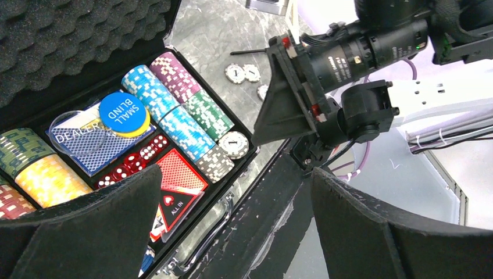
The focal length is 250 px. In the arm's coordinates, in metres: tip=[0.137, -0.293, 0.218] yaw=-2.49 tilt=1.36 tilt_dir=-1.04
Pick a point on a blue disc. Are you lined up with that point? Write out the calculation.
Blue disc: pixel (122, 110)
Going straight down, the gripper lands at: (155, 214)
Error right in the picture ≈ -0.065 m
Error up in the picture ≈ 0.106 m
Picture right, in the arm's axes = (cos(yaw), sin(yaw)) = (cos(-2.49), sin(-2.49)) = (-0.795, -0.606)
Picture up, in the arm's axes = (-sin(yaw), cos(yaw)) = (0.606, -0.795)
Move = error right * picture right + error up * picture up = -0.065 * (-0.795, -0.606) + 0.106 * (0.606, -0.795) = (0.116, -0.045) m
Goal = tip + move = (0.137, -0.293) + (0.116, -0.045) = (0.253, -0.338) m
Length of the move = sqrt(0.116^2 + (-0.045)^2) = 0.124 m
Lined up (within 0.02 m)? 0.124 >= 0.02, so no
